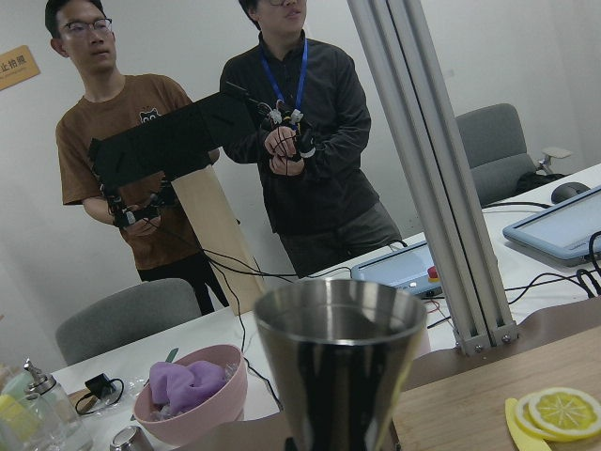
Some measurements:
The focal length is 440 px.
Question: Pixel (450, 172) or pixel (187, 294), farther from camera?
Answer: Pixel (187, 294)

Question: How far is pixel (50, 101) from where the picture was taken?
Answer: 2.23 m

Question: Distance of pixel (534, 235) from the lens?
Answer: 0.90 m

